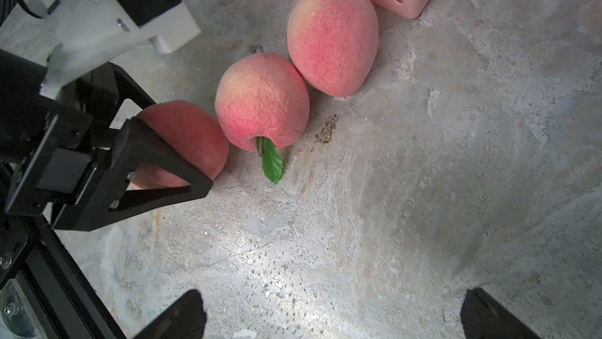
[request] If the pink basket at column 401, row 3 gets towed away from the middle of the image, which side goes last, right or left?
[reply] Left
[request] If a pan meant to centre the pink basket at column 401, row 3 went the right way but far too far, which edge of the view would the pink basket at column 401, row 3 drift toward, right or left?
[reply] Left
